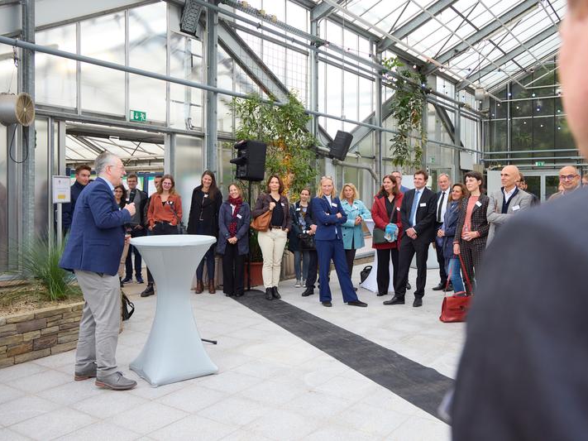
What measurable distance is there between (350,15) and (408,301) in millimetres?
6122

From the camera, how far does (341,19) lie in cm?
1215

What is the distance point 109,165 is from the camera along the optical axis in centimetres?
376

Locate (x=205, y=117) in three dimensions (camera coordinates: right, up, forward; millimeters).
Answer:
(-1472, 1721, 9064)

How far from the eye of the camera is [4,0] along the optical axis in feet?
20.6

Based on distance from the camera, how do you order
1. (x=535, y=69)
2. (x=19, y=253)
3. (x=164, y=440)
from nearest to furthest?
(x=164, y=440)
(x=19, y=253)
(x=535, y=69)

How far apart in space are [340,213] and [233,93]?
333 cm

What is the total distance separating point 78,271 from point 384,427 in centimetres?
219

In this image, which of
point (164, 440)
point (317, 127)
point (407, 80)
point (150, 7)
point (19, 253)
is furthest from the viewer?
point (407, 80)

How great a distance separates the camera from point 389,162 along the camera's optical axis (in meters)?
14.4

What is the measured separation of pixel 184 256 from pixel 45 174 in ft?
12.6

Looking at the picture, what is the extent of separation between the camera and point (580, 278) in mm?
336

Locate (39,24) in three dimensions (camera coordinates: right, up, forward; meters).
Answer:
(-3.14, 2.42, 6.75)

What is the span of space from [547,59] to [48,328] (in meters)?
20.7

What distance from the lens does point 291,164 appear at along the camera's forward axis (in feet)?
29.2

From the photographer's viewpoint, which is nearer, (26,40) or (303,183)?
(26,40)

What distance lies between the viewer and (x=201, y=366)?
13.2 ft

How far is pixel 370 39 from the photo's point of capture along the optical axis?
13.5 metres

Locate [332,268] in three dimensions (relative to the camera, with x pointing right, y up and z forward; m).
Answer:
(0.67, -0.84, 9.47)

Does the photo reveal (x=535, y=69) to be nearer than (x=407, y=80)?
No

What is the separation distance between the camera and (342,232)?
279 inches

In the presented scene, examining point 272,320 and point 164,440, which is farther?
point 272,320

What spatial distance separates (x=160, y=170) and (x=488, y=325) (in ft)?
39.1
